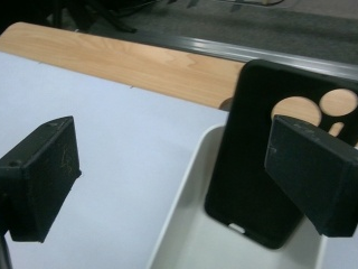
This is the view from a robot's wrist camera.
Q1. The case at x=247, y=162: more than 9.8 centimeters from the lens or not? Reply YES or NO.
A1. YES

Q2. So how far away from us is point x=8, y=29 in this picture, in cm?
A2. 52.6 centimeters

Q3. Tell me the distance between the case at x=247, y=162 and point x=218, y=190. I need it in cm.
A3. 4.5 centimeters

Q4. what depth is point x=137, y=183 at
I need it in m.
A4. 0.290 meters

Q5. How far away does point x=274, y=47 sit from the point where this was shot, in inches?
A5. 48.0 inches

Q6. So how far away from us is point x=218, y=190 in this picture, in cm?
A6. 22.3 centimeters

